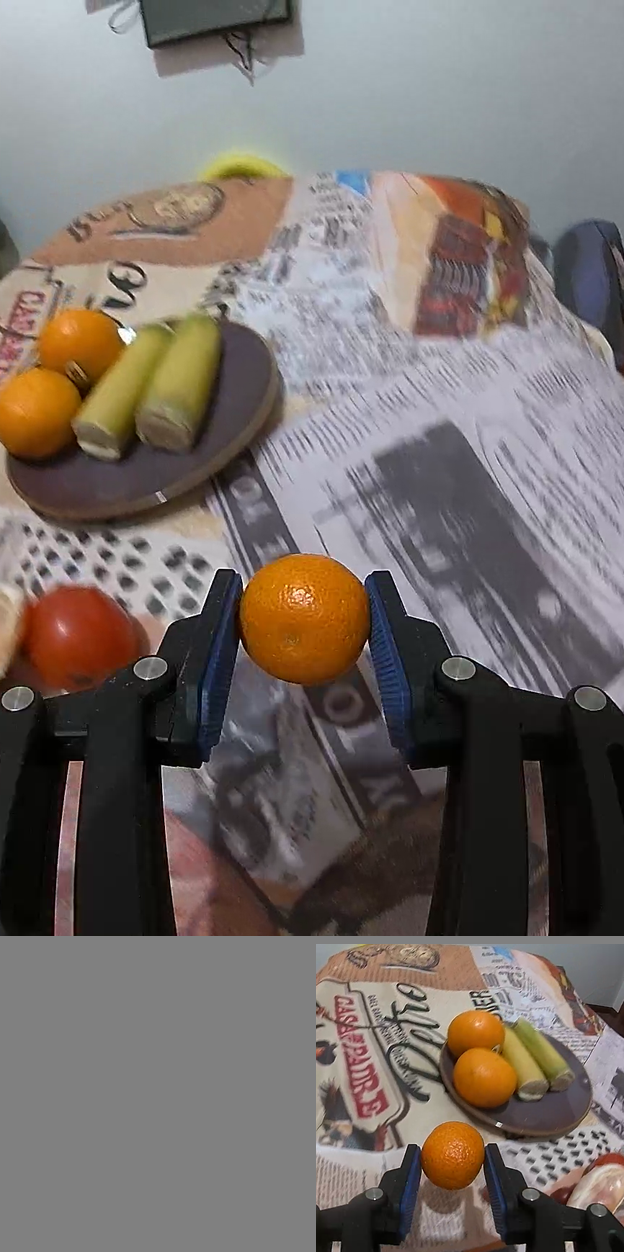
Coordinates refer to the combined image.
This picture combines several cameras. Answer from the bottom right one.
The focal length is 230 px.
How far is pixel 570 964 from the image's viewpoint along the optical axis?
4.646 feet

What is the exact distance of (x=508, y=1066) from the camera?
22.4 centimetres

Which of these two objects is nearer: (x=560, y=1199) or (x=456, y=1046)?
(x=560, y=1199)

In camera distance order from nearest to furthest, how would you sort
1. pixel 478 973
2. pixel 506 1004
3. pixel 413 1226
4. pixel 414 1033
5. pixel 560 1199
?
pixel 413 1226 → pixel 560 1199 → pixel 414 1033 → pixel 506 1004 → pixel 478 973

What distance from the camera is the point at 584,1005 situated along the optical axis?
0.487 m

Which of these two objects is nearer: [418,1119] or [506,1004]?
[418,1119]

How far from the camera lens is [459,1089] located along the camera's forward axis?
0.719 feet

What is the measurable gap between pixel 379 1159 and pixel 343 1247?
152mm

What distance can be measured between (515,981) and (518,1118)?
15.02 inches

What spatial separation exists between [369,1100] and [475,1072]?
11.4 cm

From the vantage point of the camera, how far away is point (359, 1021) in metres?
0.317

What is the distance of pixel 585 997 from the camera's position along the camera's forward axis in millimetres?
1727

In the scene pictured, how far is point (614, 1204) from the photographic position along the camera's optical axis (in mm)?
151

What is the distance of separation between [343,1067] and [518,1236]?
24.6 centimetres

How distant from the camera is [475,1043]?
0.239 m

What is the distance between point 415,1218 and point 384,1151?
6.9cm

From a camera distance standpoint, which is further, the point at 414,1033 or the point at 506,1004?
the point at 506,1004

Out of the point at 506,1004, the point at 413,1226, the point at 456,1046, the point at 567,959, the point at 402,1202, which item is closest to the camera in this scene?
the point at 402,1202

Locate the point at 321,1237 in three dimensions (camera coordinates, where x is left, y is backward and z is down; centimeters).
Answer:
(4.8, -5.3, 4.7)

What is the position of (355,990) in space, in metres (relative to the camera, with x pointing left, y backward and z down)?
(0.206, -0.347, -0.197)

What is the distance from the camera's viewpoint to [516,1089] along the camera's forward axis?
24.8cm

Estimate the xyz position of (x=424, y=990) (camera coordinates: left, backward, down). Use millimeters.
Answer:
(84, -397, -204)

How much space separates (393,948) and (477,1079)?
0.444 m
